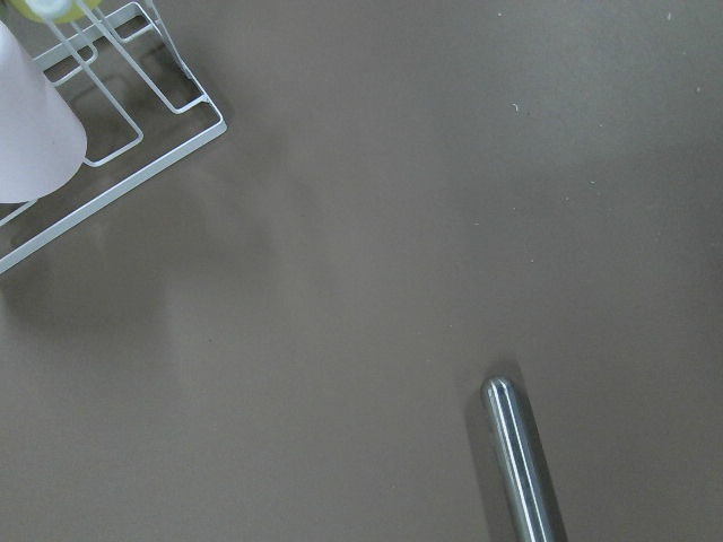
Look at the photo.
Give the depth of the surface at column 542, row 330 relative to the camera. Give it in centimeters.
Around 38 centimeters.
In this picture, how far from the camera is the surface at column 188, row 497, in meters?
Around 0.35 meters.
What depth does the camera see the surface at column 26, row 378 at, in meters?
Around 0.36 meters.
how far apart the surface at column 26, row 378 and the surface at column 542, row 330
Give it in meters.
Around 0.36 meters.
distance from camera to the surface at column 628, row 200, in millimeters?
Around 405 millimeters.
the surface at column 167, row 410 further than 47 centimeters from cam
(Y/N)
N.
